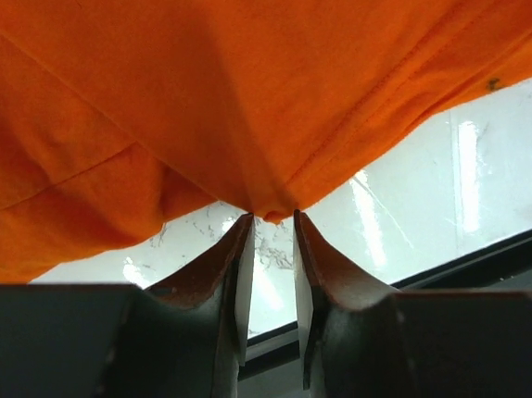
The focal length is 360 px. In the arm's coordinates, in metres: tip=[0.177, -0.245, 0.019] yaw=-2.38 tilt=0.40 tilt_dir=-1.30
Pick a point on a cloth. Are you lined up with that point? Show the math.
Cloth: pixel (252, 74)
Where the gripper would land: (269, 214)
Offset right in the picture ≈ -0.006 m
Offset up in the picture ≈ 0.061 m
Picture right, in the arm's axes = (cos(yaw), sin(yaw)) = (cos(-2.38), sin(-2.38)) = (-0.724, -0.690)
Picture up, in the arm's axes = (-sin(yaw), cos(yaw)) = (0.690, -0.724)
Move = offset right × picture right + offset up × picture up = -0.006 × (-0.724, -0.690) + 0.061 × (0.690, -0.724) = (0.046, -0.040) m
Goal = tip + move = (0.177, -0.245) + (0.046, -0.040) = (0.223, -0.285) m
Length of the move = √(0.046² + (-0.040)²) = 0.061 m
Lined up (within 0.02 m)? 0.061 ≥ 0.02, so no
